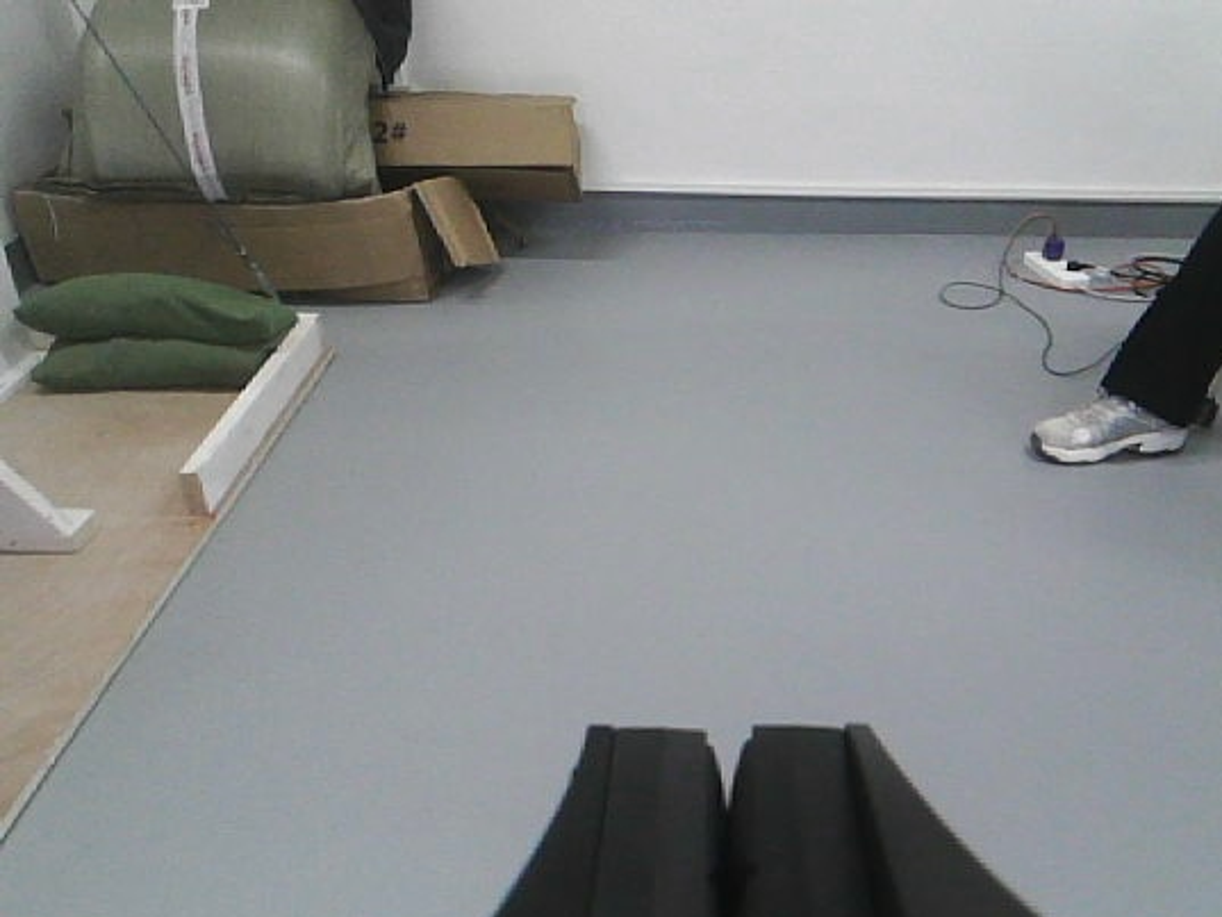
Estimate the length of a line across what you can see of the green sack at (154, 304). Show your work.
True size ≈ 12.2 cm
Opposite edges: (154, 338), (155, 274)
Apparent size = √((155 − 154)² + (338 − 274)²) = 64 px
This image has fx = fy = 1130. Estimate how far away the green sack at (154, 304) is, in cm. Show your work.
Distance from the camera = focal length × true size ÷ apparent size = 1130 × 12.2 ÷ 64 = 215.4 cm
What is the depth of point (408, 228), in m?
2.560
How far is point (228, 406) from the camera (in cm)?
214.8
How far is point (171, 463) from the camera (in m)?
1.961
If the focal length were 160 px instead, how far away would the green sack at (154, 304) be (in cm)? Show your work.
Distance from the camera = focal length × true size ÷ apparent size = 160 × 12.2 ÷ 64 = 30.5 cm
